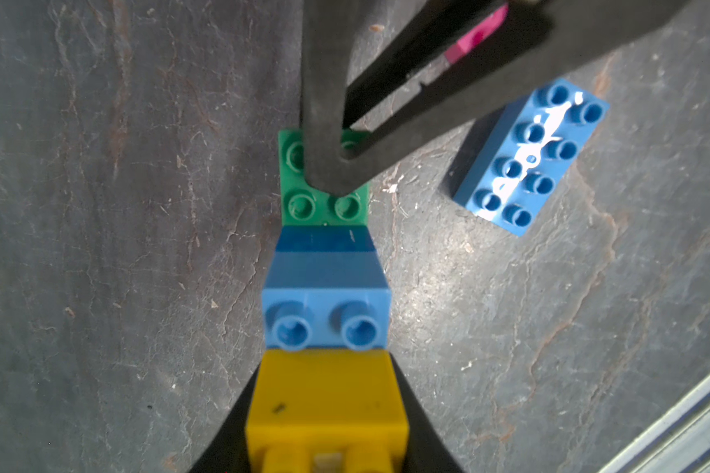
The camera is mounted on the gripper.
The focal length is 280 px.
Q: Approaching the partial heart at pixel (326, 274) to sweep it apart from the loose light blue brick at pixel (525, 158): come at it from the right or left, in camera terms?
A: right
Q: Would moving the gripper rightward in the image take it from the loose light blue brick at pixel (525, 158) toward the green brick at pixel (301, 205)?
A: no
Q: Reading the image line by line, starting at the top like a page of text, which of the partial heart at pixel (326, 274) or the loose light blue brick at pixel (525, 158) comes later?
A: the partial heart
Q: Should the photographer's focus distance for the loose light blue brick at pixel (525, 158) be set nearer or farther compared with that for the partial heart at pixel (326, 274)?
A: farther
